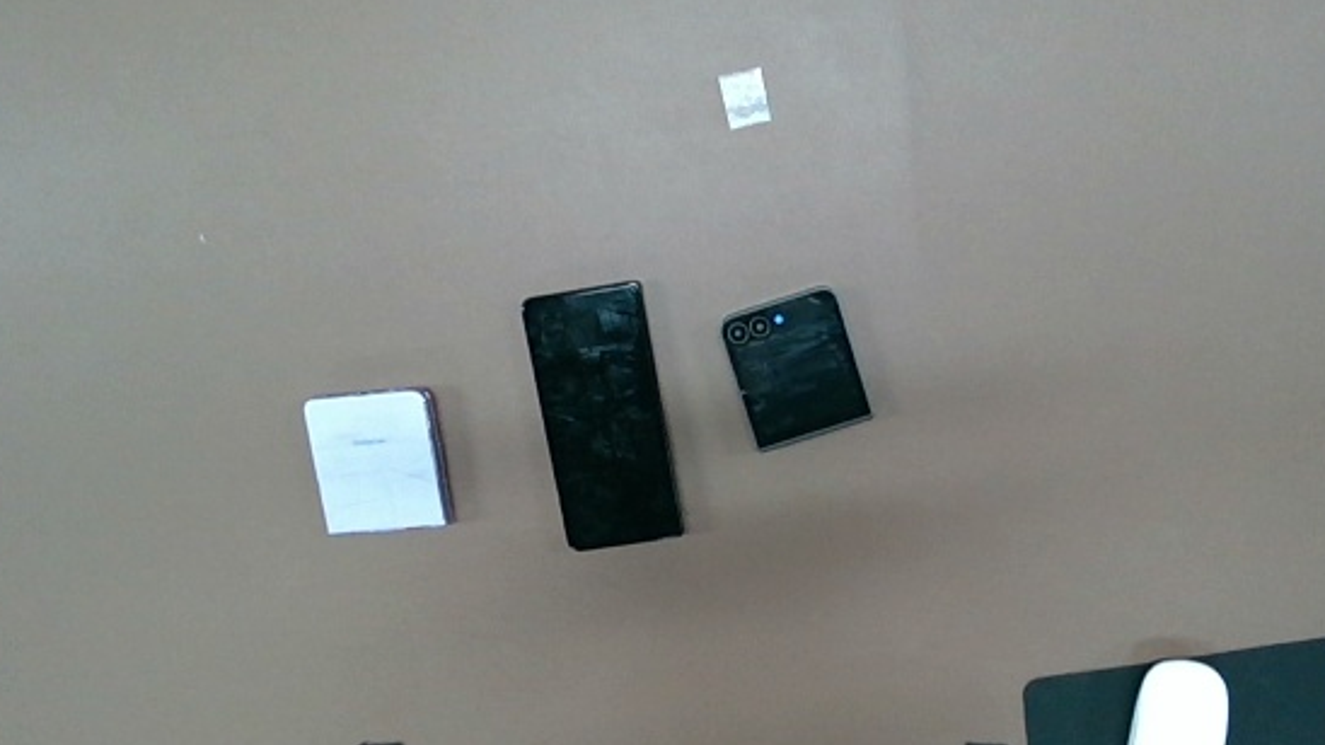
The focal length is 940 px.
Q: Which way, left or right, should the small black phone at pixel 789,347 be dragged across the image to reach the long slim black phone at pixel 588,339?
A: left
Q: Does the long slim black phone at pixel 588,339 have a width smaller than 0.2 m?
A: yes
Q: Is the small black phone at pixel 789,347 less wide than 0.1 m?
A: yes
